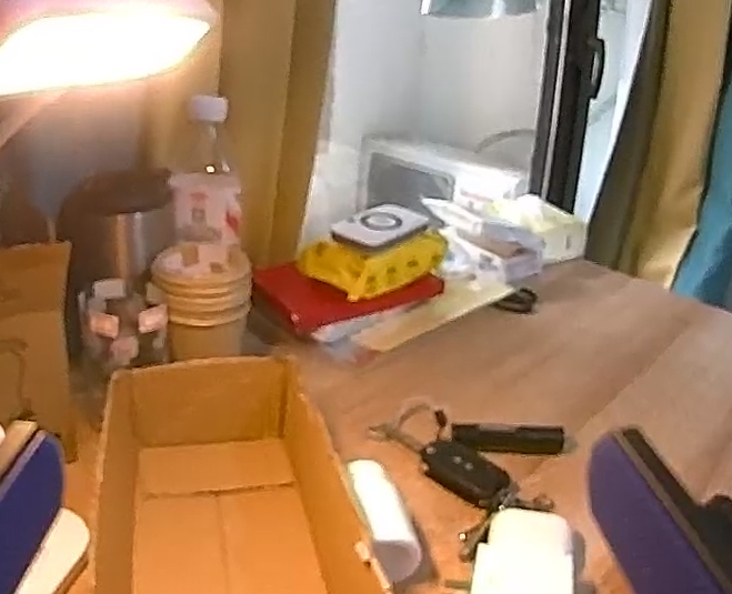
The distance from the camera to point (343, 310) is 0.6m.
The camera sees point (353, 23) at a depth of 2.5m.
Point (399, 477) has a depth from the camera of 0.5m.
A straight line from point (419, 43) to point (343, 310) would be 2.4m long.
From where the picture was taken, point (423, 137) is about 2.9m away.
By my estimate, point (419, 43) is 2.8m from the camera.
From the viewpoint of this photo, point (387, 44) is 2.6m away.
